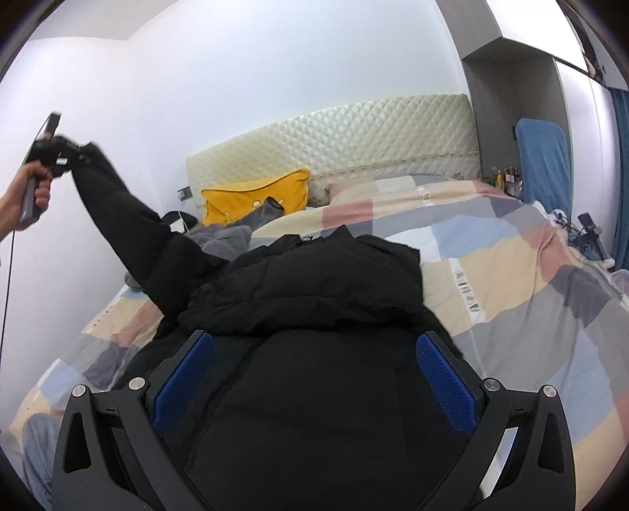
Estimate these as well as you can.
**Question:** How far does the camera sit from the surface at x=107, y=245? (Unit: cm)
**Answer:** ~113.8 centimeters.

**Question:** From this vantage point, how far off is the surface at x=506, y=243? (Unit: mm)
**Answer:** ~457 millimeters.

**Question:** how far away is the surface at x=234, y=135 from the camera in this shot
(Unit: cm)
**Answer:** ~127.4 centimeters.

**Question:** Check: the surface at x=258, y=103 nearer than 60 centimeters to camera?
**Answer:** No.

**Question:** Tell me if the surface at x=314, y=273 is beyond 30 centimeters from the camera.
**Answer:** Yes.

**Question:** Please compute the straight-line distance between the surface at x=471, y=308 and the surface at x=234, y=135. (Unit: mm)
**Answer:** ~1464 millimeters.

